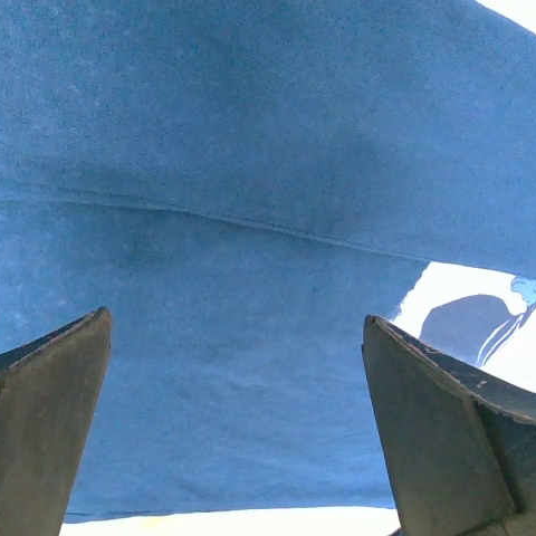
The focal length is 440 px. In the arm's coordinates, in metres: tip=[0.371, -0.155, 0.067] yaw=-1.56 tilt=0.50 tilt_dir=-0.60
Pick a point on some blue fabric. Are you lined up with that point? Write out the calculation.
Blue fabric: pixel (238, 173)
Where the gripper would land: (204, 256)
Offset right in the image ~ 0.015 m
Offset up in the image ~ 0.037 m
Image right, in the arm's axes = (cos(yaw), sin(yaw)) = (cos(-1.56), sin(-1.56)) = (0.011, -1.000)
Image up, in the arm's axes = (-sin(yaw), cos(yaw)) = (1.000, 0.011)
Move = offset right * image right + offset up * image up = 0.015 * (0.011, -1.000) + 0.037 * (1.000, 0.011) = (0.037, -0.015) m
Goal = tip + move = (0.371, -0.155) + (0.037, -0.015) = (0.408, -0.170) m
Length of the move = sqrt(0.037**2 + (-0.015)**2) = 0.040 m
Lined up (within 0.02 m)? 0.040 >= 0.02, so no
